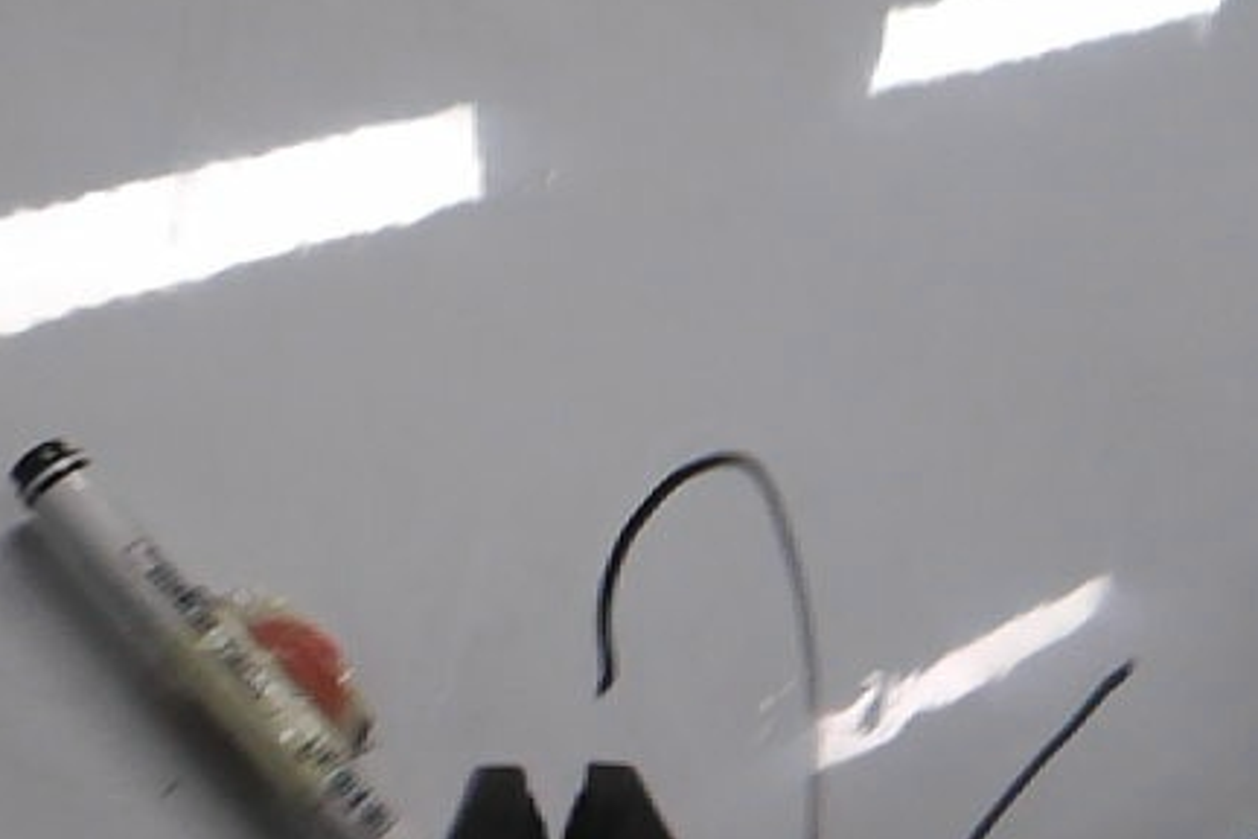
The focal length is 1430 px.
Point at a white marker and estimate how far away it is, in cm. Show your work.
Location: (216, 662)
Edges: (190, 698), (257, 638)
Span in the image = √((257 − 190)² + (698 − 638)²) = 90 px
Actual span ≈ 1.8 cm
Depth = focal length × actual span ÷ span in the image = 1430 × 1.8 ÷ 90 = 28.6 cm
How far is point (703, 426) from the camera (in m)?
0.375
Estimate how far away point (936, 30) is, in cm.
47.1
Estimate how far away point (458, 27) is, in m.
0.396
